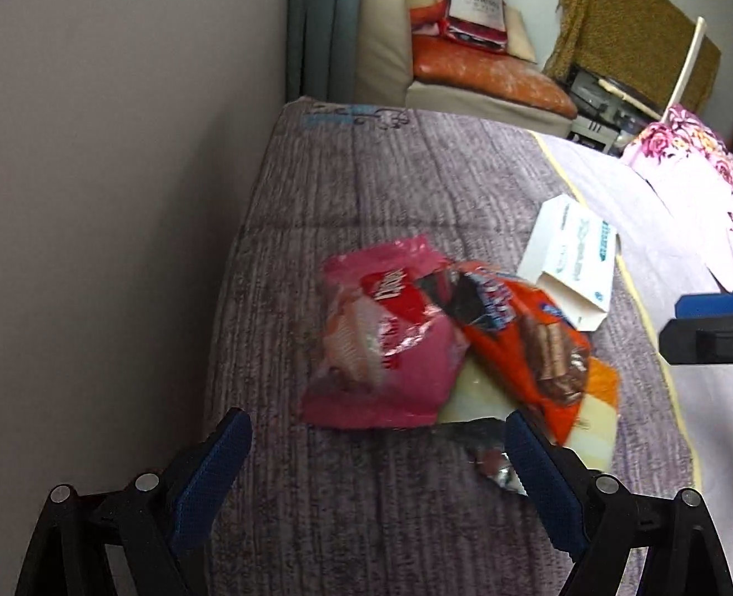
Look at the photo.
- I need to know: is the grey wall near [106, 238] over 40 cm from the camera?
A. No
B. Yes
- A.
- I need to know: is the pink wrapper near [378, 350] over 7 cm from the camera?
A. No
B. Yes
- B.
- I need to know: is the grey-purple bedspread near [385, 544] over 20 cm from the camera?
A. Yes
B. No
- B.
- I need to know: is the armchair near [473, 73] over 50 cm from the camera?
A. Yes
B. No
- A.
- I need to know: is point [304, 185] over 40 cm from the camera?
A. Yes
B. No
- B.
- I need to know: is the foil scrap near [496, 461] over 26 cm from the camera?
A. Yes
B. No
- B.
